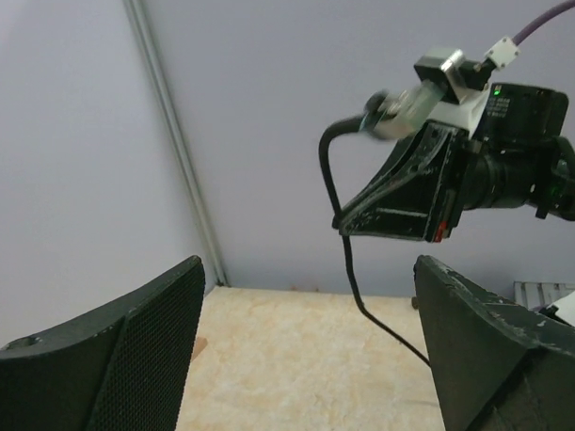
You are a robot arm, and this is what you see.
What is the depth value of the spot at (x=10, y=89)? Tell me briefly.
Roughly 67.6 centimeters from the viewpoint.
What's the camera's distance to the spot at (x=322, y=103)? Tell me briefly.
Depth: 82.0 centimeters.
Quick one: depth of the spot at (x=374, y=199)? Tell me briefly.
Maybe 33.4 centimeters.
